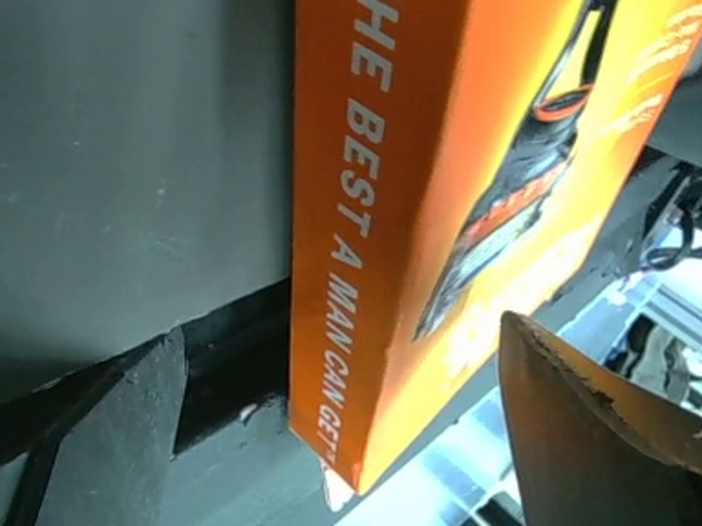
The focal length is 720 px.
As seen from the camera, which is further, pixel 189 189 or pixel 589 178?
pixel 589 178

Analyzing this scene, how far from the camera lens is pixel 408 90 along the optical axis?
87 millimetres

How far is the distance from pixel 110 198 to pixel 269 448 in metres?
0.105

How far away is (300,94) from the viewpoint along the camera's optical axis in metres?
0.099

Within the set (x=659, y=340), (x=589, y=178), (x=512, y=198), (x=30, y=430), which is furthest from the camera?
(x=659, y=340)

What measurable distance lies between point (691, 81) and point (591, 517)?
0.141 m

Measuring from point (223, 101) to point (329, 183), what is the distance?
2.3cm

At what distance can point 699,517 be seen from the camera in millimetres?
65

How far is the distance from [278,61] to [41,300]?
0.144ft

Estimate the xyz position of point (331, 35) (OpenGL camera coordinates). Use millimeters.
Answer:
(-2, 29, -89)

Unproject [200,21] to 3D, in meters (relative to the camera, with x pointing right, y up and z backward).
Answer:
(-0.017, 0.028, -0.080)

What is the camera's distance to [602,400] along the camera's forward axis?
9.6 cm

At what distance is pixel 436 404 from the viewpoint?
17.7cm

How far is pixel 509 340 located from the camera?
0.448 ft

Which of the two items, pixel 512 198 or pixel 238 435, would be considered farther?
pixel 238 435

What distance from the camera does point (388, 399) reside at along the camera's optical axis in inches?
5.60

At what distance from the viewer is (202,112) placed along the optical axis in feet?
0.296

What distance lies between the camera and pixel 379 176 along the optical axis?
0.329 feet

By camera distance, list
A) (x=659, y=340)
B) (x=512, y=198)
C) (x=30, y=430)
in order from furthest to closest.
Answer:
(x=659, y=340) → (x=512, y=198) → (x=30, y=430)

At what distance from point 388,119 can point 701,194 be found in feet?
1.393

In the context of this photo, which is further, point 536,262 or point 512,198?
point 536,262

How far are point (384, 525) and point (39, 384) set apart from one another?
1.038ft

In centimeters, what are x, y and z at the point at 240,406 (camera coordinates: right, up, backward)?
(-2.4, -3.1, -15.6)
